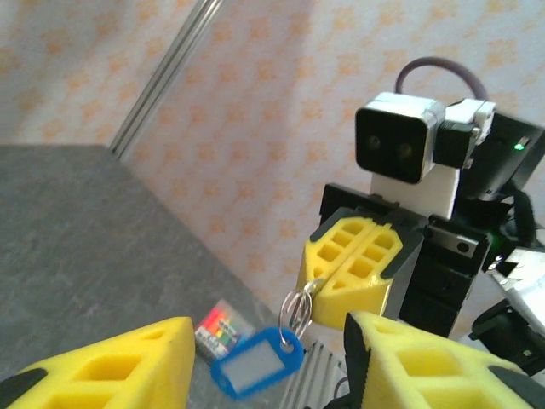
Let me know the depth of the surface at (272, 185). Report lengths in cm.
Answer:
The surface at (272, 185) lies at roughly 81.5 centimetres from the camera.
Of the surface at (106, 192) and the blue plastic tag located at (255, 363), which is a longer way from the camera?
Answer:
Between the surface at (106, 192) and the blue plastic tag located at (255, 363), the more distant from the lens is the surface at (106, 192).
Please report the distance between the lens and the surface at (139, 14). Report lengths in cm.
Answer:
The surface at (139, 14) has a depth from the camera of 66.5 centimetres.
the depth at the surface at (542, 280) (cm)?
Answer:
From the lens, the surface at (542, 280) is about 31.6 centimetres away.
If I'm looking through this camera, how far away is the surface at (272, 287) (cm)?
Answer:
The distance from the camera to the surface at (272, 287) is 85.6 centimetres.
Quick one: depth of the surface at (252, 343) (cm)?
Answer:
The surface at (252, 343) sits 14.0 centimetres from the camera.
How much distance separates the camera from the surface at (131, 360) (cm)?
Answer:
Along the camera's viewing axis, the surface at (131, 360) is 7.3 centimetres out.
